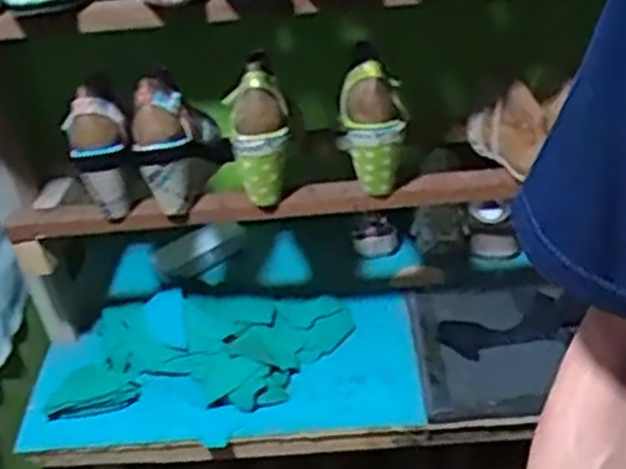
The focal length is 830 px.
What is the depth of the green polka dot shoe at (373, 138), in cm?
92.5
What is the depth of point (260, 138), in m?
0.893
